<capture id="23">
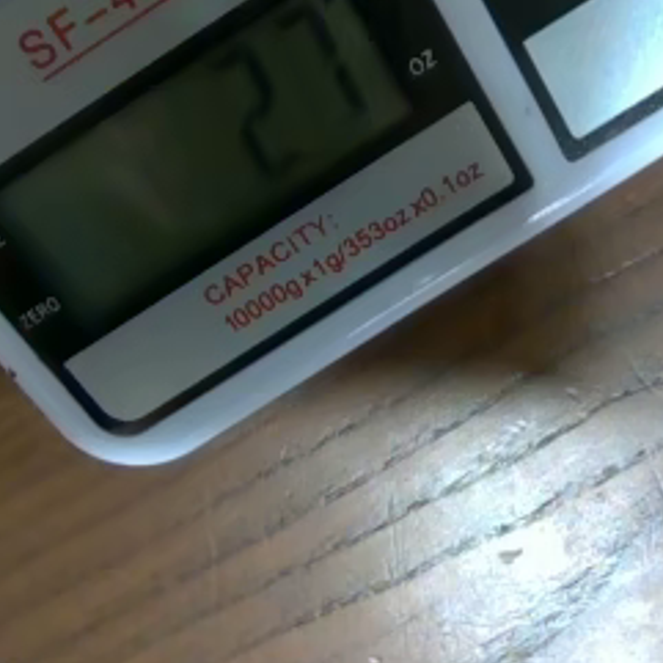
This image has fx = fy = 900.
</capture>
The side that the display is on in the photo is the left.
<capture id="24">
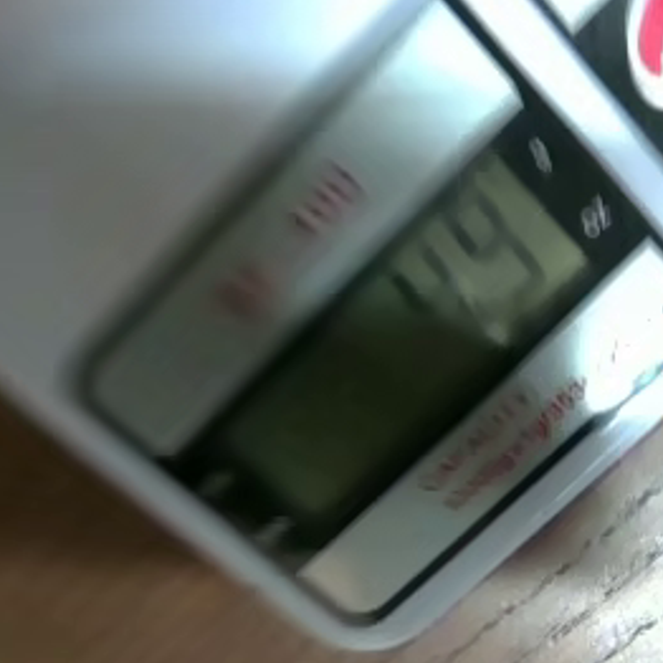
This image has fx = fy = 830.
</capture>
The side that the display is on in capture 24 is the right.
